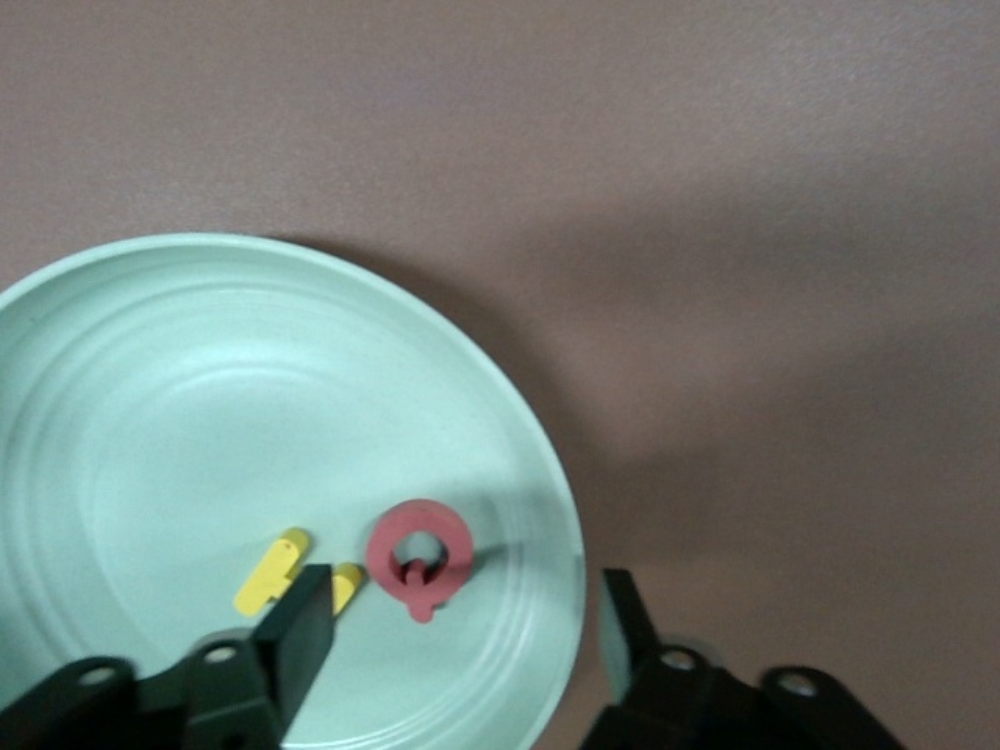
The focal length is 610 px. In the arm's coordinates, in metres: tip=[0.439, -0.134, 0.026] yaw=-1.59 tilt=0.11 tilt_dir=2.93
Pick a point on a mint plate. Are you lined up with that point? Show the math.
Mint plate: pixel (219, 391)
Spot straight below the gripper: (473, 565)
Error right in the picture ≈ -0.077 m
Error up in the picture ≈ 0.056 m
Picture right, in the arm's axes = (cos(yaw), sin(yaw)) = (cos(-1.59), sin(-1.59)) = (-0.019, -1.000)
Picture up, in the arm's axes = (-sin(yaw), cos(yaw)) = (1.000, -0.019)
Move = error right · picture right + error up · picture up = -0.077 · (-0.019, -1.000) + 0.056 · (1.000, -0.019) = (0.057, 0.076) m
Target = tip + move = (0.439, -0.134) + (0.057, 0.076) = (0.496, -0.058) m
Distance to move = √(0.057² + 0.076²) = 0.095 m
Lined up (within 0.02 m)? 0.095 ≥ 0.02, so no
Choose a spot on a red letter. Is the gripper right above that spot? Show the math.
Red letter: pixel (419, 555)
Spot straight below the gripper: (473, 565)
Error right in the picture ≈ -0.018 m
Error up in the picture ≈ 0.001 m
Picture right, in the arm's axes = (cos(yaw), sin(yaw)) = (cos(-1.59), sin(-1.59)) = (-0.019, -1.000)
Picture up, in the arm's axes = (-sin(yaw), cos(yaw)) = (1.000, -0.019)
Move = error right · picture right + error up · picture up = -0.018 · (-0.019, -1.000) + 0.001 · (1.000, -0.019) = (0.001, 0.018) m
Target = tip + move = (0.439, -0.134) + (0.001, 0.018) = (0.440, -0.116) m
Distance to move = √(0.001² + 0.018²) = 0.018 m
Lined up (within 0.02 m)? 0.018 < 0.02, so yes
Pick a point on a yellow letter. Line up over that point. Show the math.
Yellow letter: pixel (278, 571)
Spot straight below the gripper: (473, 565)
Error right in the picture ≈ -0.062 m
Error up in the picture ≈ -0.001 m
Picture right, in the arm's axes = (cos(yaw), sin(yaw)) = (cos(-1.59), sin(-1.59)) = (-0.019, -1.000)
Picture up, in the arm's axes = (-sin(yaw), cos(yaw)) = (1.000, -0.019)
Move = error right · picture right + error up · picture up = -0.062 · (-0.019, -1.000) + (-0.001) · (1.000, -0.019) = (0.000, 0.062) m
Target = tip + move = (0.439, -0.134) + (0.000, 0.062) = (0.439, -0.072) m
Distance to move = √(0.000² + 0.062²) = 0.062 m
Already lined up (within 0.02 m)? 0.062 ≥ 0.02, so no
